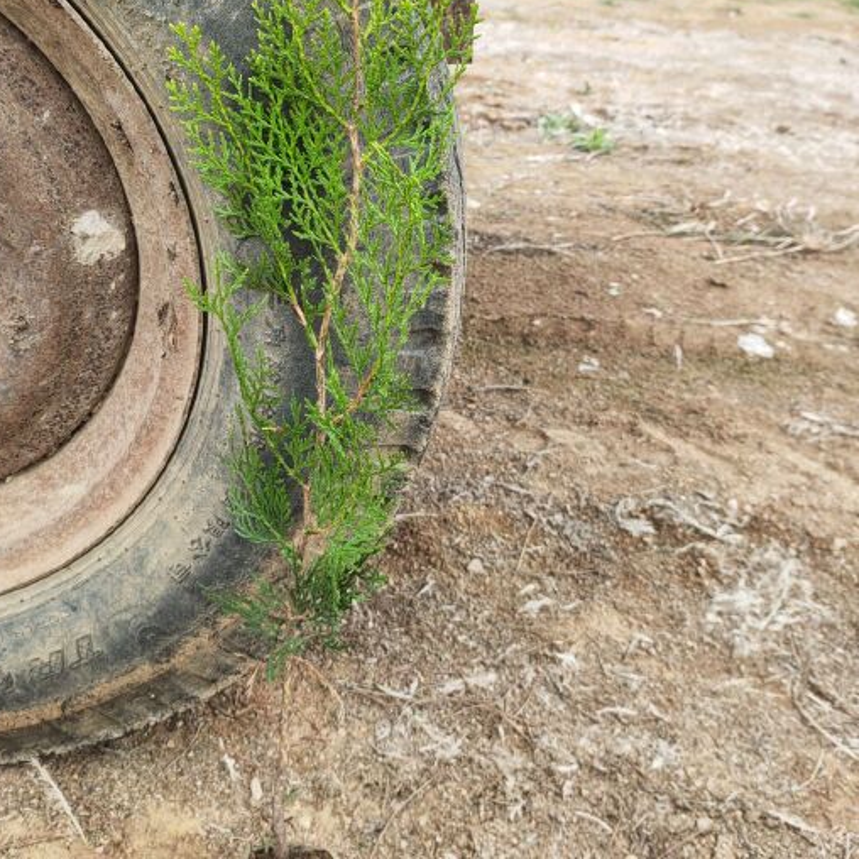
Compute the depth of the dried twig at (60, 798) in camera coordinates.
~1.23 m
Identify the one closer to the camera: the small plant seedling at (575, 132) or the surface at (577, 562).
the surface at (577, 562)
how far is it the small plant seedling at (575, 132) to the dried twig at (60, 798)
~2.06 m
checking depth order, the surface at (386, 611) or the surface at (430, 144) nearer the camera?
the surface at (430, 144)
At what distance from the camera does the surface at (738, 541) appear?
~1.52 m
